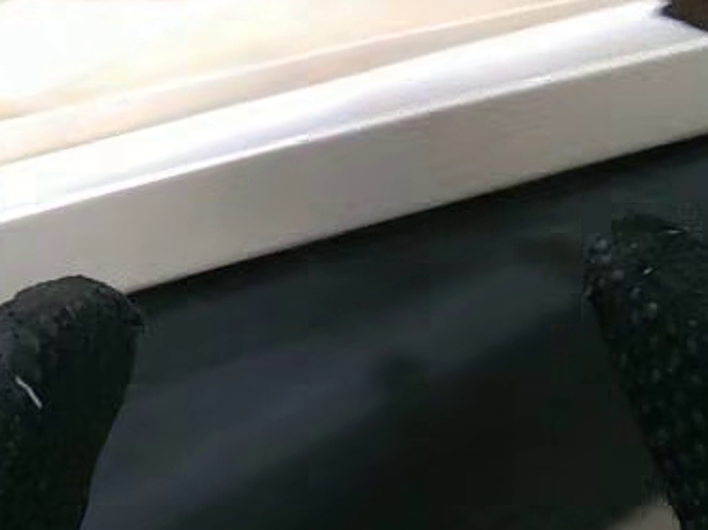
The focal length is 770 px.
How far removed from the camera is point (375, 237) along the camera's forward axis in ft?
0.725

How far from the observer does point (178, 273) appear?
0.195 m

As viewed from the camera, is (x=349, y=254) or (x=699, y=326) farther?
(x=349, y=254)

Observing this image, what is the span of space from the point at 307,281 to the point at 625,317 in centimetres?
12.6

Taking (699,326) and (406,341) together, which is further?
(406,341)

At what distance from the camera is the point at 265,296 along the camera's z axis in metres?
0.206

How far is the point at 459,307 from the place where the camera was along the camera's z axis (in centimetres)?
20.8

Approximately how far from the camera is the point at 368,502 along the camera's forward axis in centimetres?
18.5

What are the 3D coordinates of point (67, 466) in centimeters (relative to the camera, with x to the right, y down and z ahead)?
(-2.9, 2.0, 7.7)

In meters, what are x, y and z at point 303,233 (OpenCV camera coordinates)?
(-0.014, -0.008, 0.205)

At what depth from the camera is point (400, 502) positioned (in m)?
0.188

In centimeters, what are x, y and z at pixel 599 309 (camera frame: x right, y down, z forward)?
(3.0, 0.5, 10.0)

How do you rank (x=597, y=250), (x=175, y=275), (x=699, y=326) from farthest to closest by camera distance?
(x=175, y=275) > (x=597, y=250) > (x=699, y=326)

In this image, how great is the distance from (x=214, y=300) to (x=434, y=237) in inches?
2.50

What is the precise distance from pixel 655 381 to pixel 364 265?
0.436 ft

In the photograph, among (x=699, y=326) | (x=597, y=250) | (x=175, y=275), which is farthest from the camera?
(x=175, y=275)

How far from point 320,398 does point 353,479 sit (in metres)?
0.020

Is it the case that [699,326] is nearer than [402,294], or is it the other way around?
[699,326]

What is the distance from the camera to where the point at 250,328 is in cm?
20.0

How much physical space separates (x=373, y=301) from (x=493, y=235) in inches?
1.62

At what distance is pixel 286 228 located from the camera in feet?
0.659

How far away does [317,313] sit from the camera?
20.4 cm

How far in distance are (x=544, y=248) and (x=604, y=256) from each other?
12.3 centimetres
